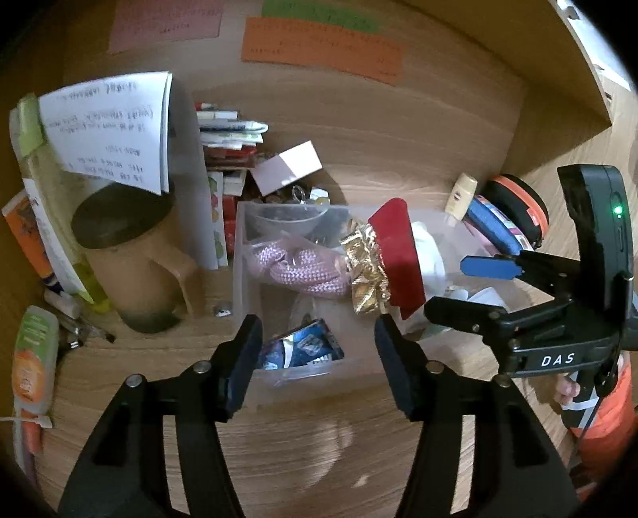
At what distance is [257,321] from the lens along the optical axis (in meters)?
0.110

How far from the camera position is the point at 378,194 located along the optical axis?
0.381m

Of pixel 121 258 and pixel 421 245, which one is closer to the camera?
pixel 121 258

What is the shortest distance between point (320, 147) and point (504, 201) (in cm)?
34.5

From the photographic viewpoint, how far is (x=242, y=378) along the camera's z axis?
0.080m

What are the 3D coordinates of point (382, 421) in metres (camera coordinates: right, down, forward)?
(0.049, 0.126, 0.154)

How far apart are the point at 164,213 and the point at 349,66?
0.892 ft

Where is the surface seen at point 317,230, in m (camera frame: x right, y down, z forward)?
(-0.002, -0.029, 0.254)

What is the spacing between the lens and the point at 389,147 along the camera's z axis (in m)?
0.328

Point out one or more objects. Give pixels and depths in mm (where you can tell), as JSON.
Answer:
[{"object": "brown lidded mug", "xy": [132, 255], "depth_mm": 120}, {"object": "white box", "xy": [287, 167], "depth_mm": 240}, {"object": "orange-green tube", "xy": [34, 358]}, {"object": "clear plastic bin", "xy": [239, 255]}, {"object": "red velvet box", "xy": [398, 255], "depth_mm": 134}, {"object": "orange-black case", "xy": [526, 207], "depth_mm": 306}]

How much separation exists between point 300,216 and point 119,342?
215 millimetres

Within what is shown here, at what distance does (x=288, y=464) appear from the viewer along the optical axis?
0.122 meters

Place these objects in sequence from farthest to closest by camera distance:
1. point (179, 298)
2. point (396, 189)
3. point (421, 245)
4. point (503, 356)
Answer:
point (396, 189), point (421, 245), point (179, 298), point (503, 356)

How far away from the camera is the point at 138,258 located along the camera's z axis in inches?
4.88

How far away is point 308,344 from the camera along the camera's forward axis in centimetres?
12.2

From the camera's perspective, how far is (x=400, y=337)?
9.5 cm

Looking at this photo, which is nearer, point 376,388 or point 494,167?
point 376,388

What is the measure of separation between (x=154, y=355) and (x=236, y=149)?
184 millimetres
